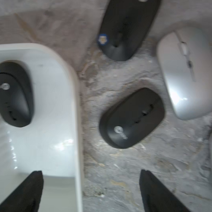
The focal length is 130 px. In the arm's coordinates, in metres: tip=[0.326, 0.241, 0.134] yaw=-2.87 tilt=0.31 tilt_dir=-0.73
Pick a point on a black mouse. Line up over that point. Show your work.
Black mouse: at (12, 95)
Where the gripper would land: (105, 125)
Error right in the image ≈ -0.136 m
Error up in the image ≈ 0.037 m
Image right, in the arm's axes = (cos(yaw), sin(yaw)) = (cos(-2.87), sin(-2.87)) = (-0.963, -0.268)
Image up, in the arm's axes = (-sin(yaw), cos(yaw)) = (0.268, -0.963)
Move = error right × image right + error up × image up = -0.136 × (-0.963, -0.268) + 0.037 × (0.268, -0.963) = (0.141, 0.001) m
New position = tip + move = (0.326, 0.241) + (0.141, 0.001) = (0.467, 0.242) m
Length of the move = √(0.141² + 0.001²) = 0.141 m
Lined up before moving (within 0.02 m)? 0.141 ≥ 0.02, so no
